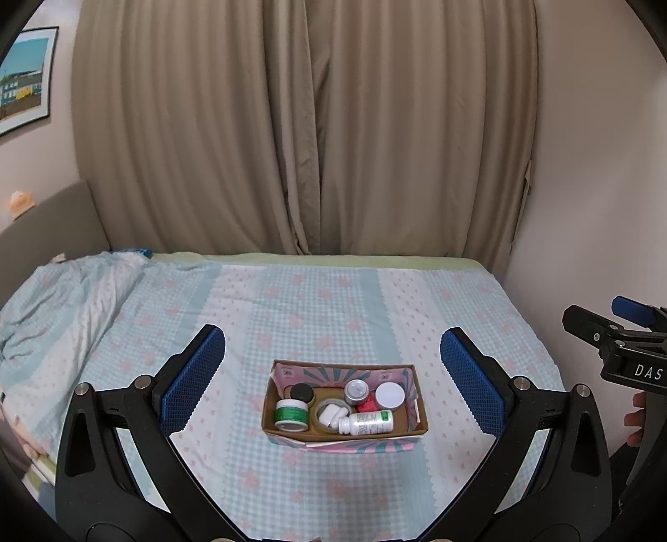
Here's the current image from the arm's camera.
Of point (x=337, y=240) and point (x=332, y=307), the one in front from the camera's view is point (x=332, y=307).
The camera is separated from point (x=298, y=179) by ninety-four centimetres.
In this image, the depth of point (x=332, y=191) is roughly ninety-eight centimetres.
The distance from the camera to point (x=473, y=132) comes out to seventy-seven centimetres.
From where the picture was taken, point (x=493, y=129) is about seventy-eight centimetres away.
The vector from point (x=331, y=129) to point (x=332, y=191) has a length of twenty-four centimetres.
